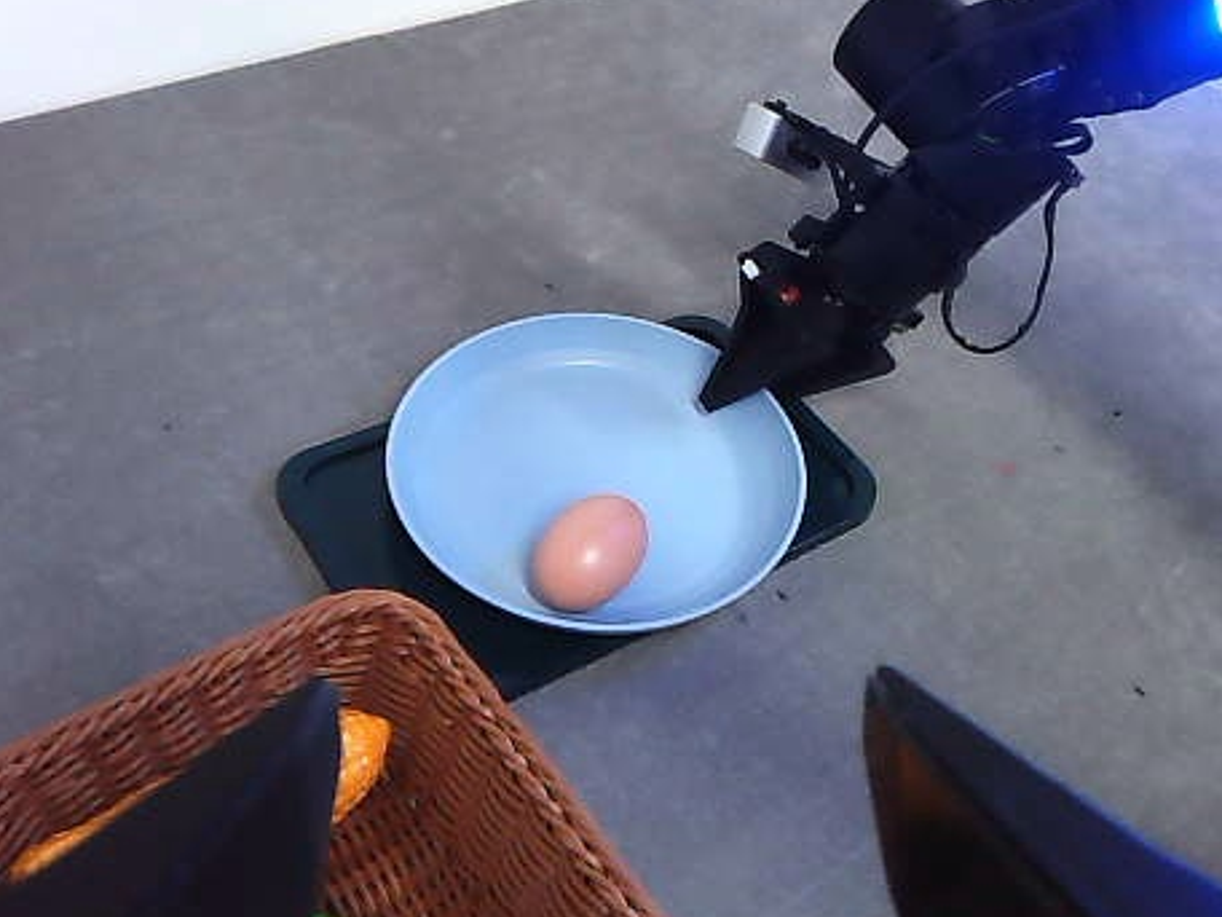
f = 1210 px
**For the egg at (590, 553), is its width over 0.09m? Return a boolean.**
False

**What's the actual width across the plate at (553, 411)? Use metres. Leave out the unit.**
0.207

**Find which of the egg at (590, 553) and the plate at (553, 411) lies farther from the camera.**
plate

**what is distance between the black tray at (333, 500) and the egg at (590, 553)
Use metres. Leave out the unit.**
0.133

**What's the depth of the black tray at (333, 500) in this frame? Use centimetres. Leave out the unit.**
58.7

